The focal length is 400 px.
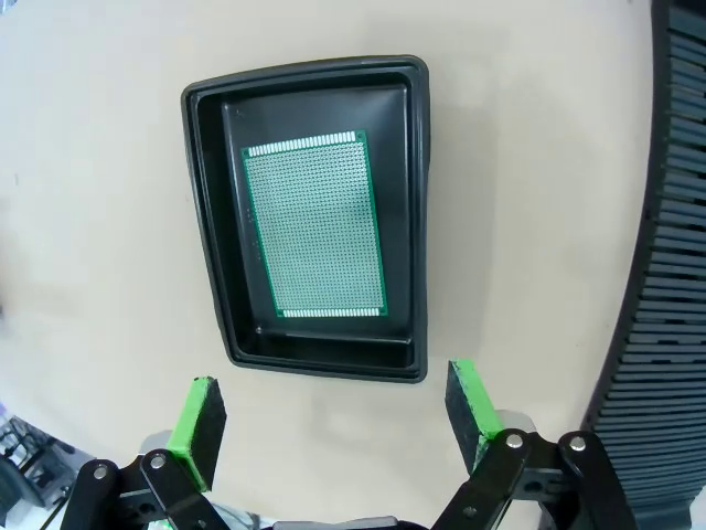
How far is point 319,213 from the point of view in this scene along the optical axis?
0.802 feet

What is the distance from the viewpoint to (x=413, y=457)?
1.034 ft

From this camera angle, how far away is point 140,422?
0.386m

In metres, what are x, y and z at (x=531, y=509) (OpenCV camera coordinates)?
(0.172, 0.228, 0.317)

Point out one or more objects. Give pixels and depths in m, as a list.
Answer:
- long black ribbed slotted rack (673, 276): 0.191 m

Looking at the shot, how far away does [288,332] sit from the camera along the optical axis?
0.284 m

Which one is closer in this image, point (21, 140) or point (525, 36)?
point (525, 36)

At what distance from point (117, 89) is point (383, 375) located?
27.9 centimetres

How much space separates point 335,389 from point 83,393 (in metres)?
0.336

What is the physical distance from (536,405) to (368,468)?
0.518 feet

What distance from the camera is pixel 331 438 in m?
0.325

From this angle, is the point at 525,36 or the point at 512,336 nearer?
the point at 525,36

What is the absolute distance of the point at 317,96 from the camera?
8.50 inches

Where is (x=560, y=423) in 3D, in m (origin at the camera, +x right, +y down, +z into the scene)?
(0.162, 0.117, 0.272)

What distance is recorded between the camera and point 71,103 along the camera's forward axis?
0.819ft

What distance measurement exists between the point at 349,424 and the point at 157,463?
24.6 centimetres

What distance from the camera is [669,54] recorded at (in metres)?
0.145

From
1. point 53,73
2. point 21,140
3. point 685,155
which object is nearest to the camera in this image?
point 685,155
